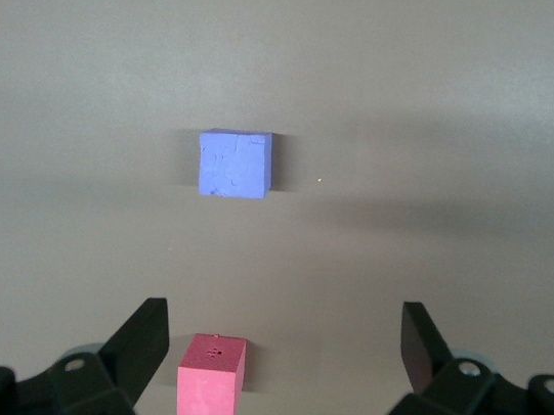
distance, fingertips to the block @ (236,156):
22.1 cm.
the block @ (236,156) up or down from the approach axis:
Up.
